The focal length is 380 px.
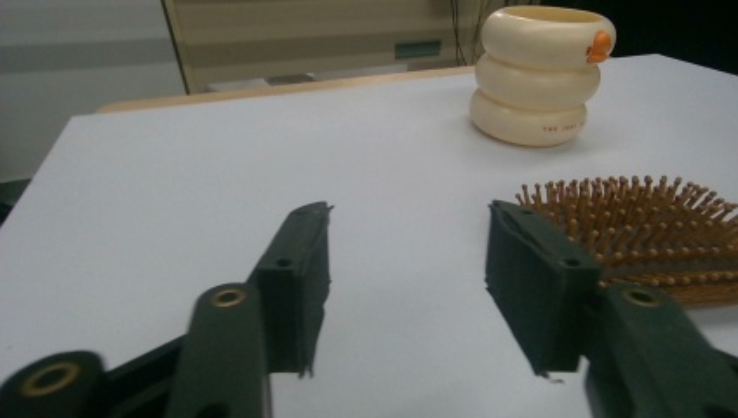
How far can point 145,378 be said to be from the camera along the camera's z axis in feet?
0.200

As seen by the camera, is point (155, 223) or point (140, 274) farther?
point (155, 223)

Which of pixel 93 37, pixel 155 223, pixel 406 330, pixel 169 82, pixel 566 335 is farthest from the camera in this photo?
pixel 169 82

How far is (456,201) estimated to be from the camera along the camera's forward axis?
0.258m

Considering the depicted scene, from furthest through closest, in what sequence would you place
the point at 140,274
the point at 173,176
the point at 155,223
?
the point at 173,176 > the point at 155,223 > the point at 140,274

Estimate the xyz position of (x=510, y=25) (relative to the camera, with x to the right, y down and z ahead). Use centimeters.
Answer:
(10.9, -14.0, 28.6)

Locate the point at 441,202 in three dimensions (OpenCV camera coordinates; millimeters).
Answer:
(49, -3, 255)

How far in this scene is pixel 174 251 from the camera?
0.210 meters

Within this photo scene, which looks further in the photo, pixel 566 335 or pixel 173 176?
pixel 173 176

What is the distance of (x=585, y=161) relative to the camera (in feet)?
1.013

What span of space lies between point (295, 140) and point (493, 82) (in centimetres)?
17.4

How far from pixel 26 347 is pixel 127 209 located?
100 millimetres

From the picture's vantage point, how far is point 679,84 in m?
0.480

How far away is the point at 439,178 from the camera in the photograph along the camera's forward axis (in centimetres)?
28.2

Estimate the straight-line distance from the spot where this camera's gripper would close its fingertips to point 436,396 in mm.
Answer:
77

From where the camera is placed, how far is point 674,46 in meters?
1.234

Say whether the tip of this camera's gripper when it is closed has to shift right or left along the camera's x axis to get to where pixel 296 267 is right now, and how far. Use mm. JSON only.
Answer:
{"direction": "left", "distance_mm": 24}

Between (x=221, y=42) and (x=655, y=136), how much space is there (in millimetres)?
1325

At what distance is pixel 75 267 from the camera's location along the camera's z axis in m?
0.198

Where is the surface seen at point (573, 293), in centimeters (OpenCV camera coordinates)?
(3.9, 1.6, 7.0)

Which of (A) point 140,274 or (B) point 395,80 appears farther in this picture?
(B) point 395,80

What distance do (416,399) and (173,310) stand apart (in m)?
0.118

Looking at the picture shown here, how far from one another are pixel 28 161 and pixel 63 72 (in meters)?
0.348

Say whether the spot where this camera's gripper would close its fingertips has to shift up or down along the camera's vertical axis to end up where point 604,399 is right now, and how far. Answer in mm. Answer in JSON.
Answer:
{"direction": "down", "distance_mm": 26}

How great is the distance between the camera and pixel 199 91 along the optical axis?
136.2 cm

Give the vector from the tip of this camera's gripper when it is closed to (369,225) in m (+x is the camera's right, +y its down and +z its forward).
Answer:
(-0.010, 0.004, 0.121)

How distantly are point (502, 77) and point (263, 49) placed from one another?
4.118ft
